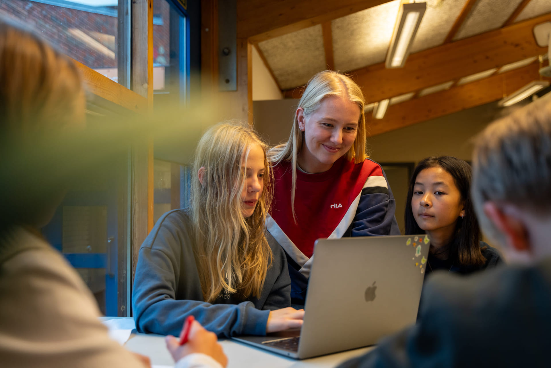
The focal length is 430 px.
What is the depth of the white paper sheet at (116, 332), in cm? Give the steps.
Edges: (99, 318), (133, 318)
Actual span ≈ 9.0 cm
Span in the image = 133 - 99 = 34 px
Depth = focal length · actual span / span in the image = 430 · 9.0 / 34 = 113.8 cm
